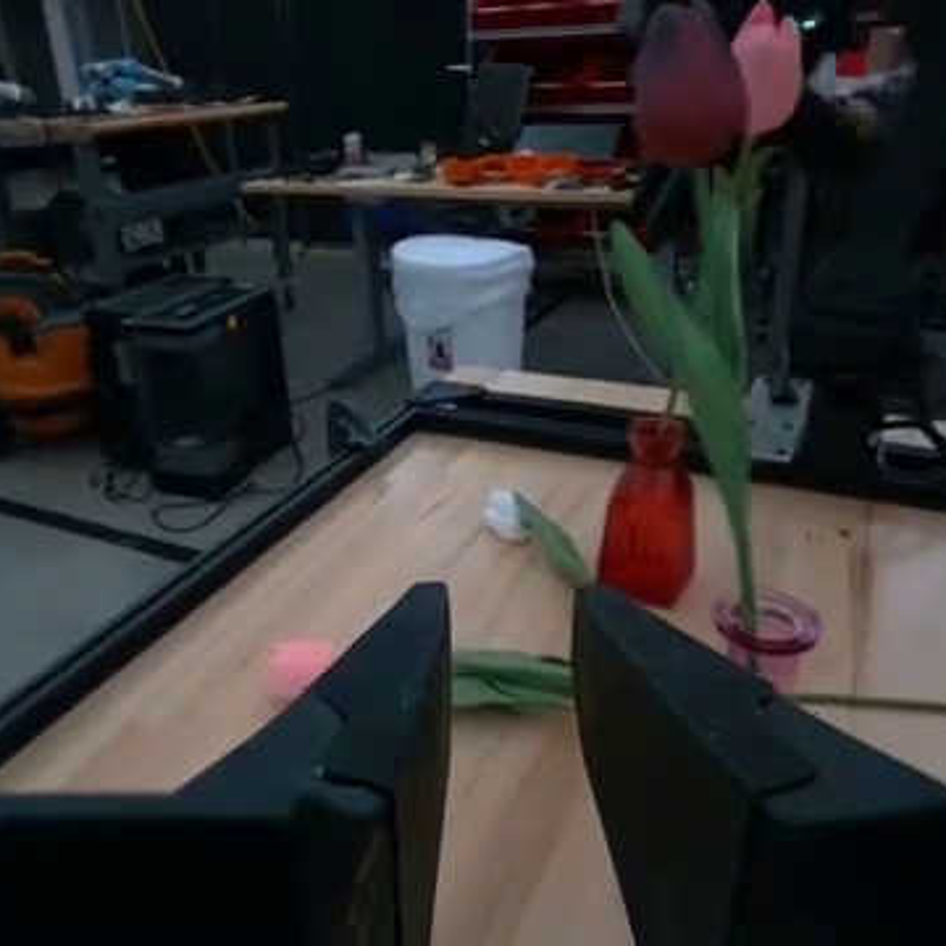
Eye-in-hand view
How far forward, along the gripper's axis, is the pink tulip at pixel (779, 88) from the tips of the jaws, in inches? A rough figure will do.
15 inches
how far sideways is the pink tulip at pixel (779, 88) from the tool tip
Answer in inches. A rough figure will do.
6 inches right
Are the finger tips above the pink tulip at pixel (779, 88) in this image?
no
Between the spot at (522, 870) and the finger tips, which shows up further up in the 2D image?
the finger tips
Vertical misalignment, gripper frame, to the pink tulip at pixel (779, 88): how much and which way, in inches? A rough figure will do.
4 inches up
